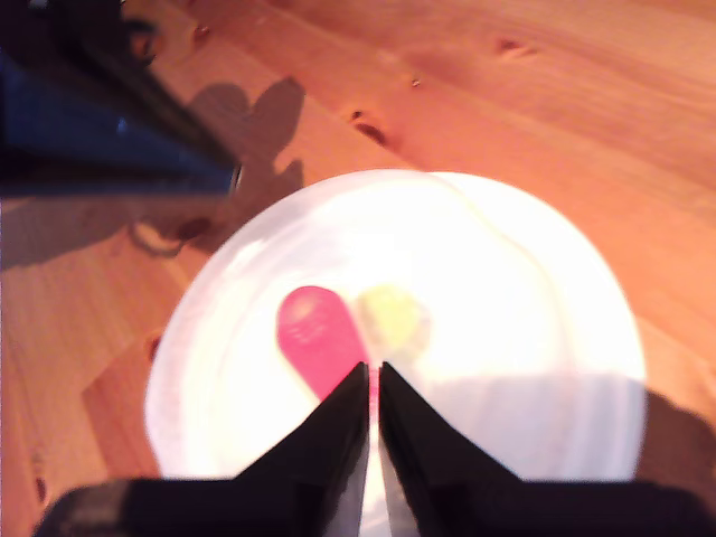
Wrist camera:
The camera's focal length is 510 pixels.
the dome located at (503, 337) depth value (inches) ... 7.9
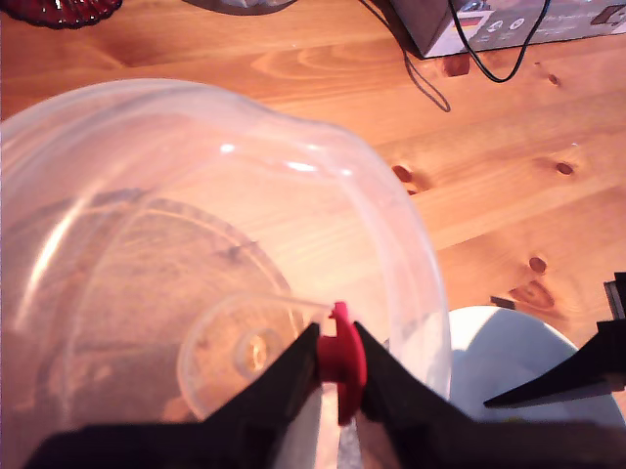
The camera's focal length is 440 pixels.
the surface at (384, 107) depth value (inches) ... 14.1
